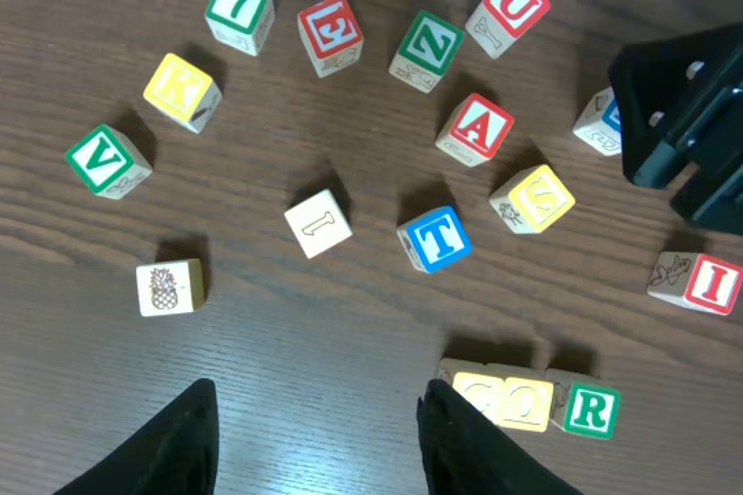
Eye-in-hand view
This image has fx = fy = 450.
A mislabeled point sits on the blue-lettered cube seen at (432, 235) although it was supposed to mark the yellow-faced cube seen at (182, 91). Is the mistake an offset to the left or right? right
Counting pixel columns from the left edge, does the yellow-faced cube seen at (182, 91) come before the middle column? yes
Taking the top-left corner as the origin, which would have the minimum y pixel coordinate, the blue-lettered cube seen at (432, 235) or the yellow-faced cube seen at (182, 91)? the yellow-faced cube
